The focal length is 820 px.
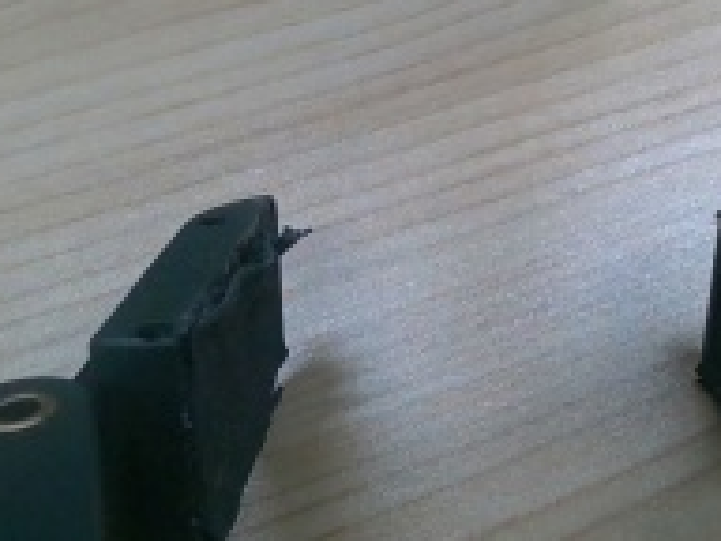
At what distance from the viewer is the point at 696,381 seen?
10.3 centimetres

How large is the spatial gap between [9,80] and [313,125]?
0.056 metres

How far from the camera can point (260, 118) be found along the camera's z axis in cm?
13.2

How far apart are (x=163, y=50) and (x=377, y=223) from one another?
5.3 centimetres

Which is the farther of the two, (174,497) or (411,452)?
(411,452)

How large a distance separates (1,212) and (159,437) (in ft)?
0.250

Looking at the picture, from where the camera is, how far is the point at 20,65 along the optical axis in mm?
145

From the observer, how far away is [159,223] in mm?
125

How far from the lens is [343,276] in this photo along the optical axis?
0.382 feet

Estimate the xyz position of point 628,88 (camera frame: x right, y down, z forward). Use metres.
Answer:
(0.043, -0.029, 0.125)

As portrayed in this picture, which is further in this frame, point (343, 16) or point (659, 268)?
point (343, 16)

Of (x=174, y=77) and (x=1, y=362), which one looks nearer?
(x=1, y=362)

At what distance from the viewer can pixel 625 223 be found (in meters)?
0.114

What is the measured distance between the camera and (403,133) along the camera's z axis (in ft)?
0.417

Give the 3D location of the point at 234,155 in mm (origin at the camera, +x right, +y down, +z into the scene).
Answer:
(-20, -18, 129)

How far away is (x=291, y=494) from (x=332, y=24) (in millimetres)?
80

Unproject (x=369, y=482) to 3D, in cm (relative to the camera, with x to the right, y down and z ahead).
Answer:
(0.1, 2.6, 10.3)

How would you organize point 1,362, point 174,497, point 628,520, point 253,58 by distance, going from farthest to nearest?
point 253,58 > point 1,362 > point 628,520 > point 174,497

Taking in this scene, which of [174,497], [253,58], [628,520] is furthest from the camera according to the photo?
[253,58]

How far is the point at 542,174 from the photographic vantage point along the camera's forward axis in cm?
12.0

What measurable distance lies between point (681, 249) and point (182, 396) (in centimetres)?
7.5

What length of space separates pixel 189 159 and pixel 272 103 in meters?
0.016

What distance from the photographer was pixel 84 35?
0.481 feet
